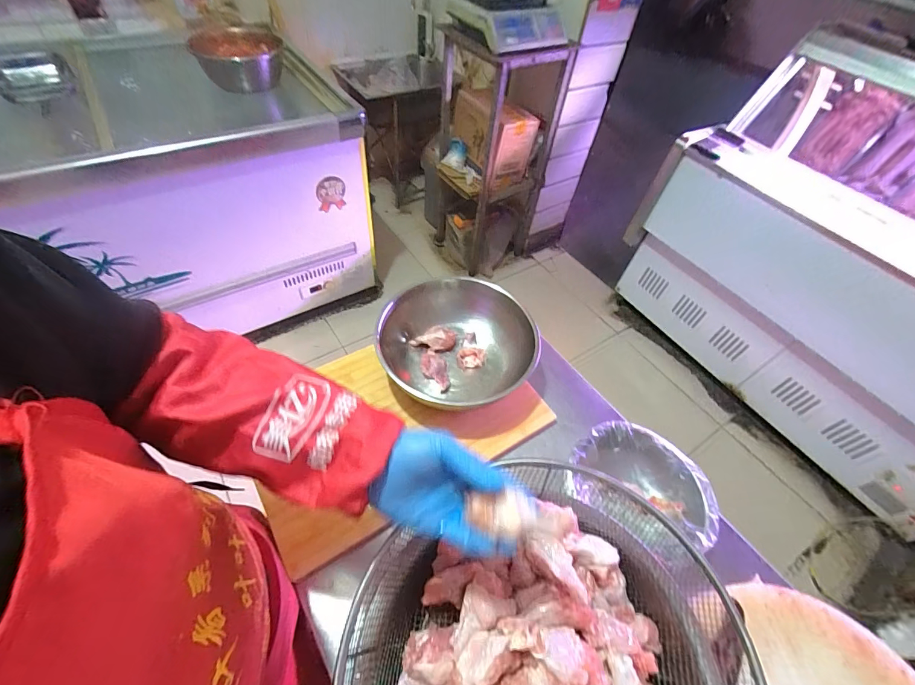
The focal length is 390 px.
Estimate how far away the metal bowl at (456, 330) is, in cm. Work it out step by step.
Endpoints: (375, 342), (541, 342)
Actual span ≈ 31.1 cm
Apparent span = 541 − 375 = 166 px
Distance = focal length × actual span ÷ apparent span = 390 × 31.1 ÷ 166 = 73.1 cm
